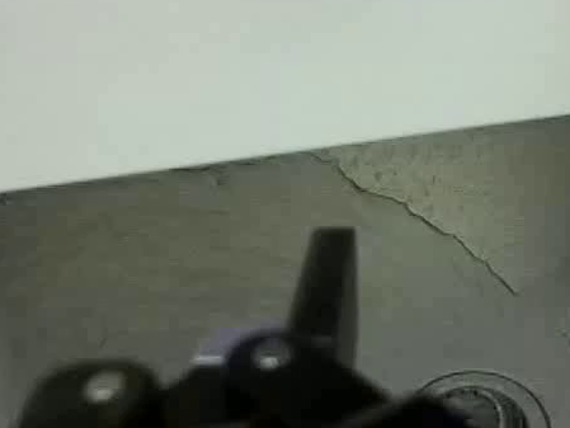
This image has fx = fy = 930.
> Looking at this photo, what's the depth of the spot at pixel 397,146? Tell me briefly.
The estimated depth of the spot at pixel 397,146 from the camera is 595 millimetres.
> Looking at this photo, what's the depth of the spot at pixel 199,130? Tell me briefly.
The estimated depth of the spot at pixel 199,130 from the camera is 459 millimetres.
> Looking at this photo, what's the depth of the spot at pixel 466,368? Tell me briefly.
The estimated depth of the spot at pixel 466,368 from the camera is 655 millimetres.
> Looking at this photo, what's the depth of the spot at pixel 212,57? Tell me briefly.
The estimated depth of the spot at pixel 212,57 from the camera is 445 millimetres.
